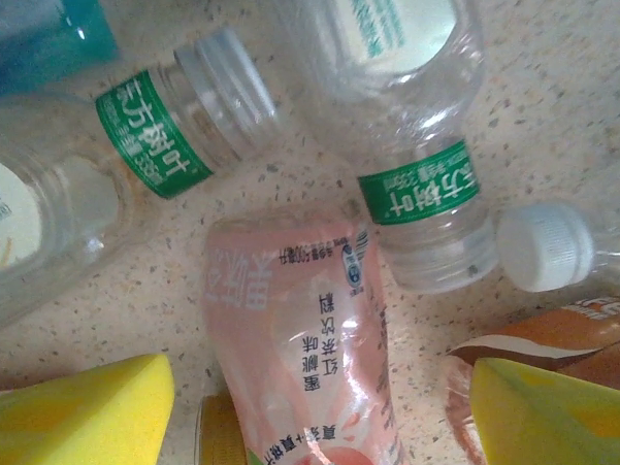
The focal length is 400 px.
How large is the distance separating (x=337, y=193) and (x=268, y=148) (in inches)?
1.36

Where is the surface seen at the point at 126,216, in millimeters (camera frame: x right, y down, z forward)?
(-66, -6, 144)

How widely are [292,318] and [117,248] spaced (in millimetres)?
96

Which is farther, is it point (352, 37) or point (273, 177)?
point (273, 177)

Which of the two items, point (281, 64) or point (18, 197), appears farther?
point (281, 64)

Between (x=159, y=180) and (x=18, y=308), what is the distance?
58 millimetres

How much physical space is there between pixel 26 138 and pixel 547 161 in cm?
19.5

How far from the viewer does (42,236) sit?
11.4 centimetres

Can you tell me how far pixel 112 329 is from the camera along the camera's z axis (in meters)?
0.177

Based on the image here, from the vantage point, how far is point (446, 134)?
0.416 feet

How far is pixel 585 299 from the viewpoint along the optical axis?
7.42 inches

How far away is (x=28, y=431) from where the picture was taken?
0.200 feet

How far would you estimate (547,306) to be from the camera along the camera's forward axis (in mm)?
189

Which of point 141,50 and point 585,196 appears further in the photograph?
point 585,196

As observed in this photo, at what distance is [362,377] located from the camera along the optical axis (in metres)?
0.128

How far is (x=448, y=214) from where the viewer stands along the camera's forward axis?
131 millimetres

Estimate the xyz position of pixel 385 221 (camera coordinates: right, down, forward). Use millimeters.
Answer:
(26, -4, 139)

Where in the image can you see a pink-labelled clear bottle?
(295, 313)
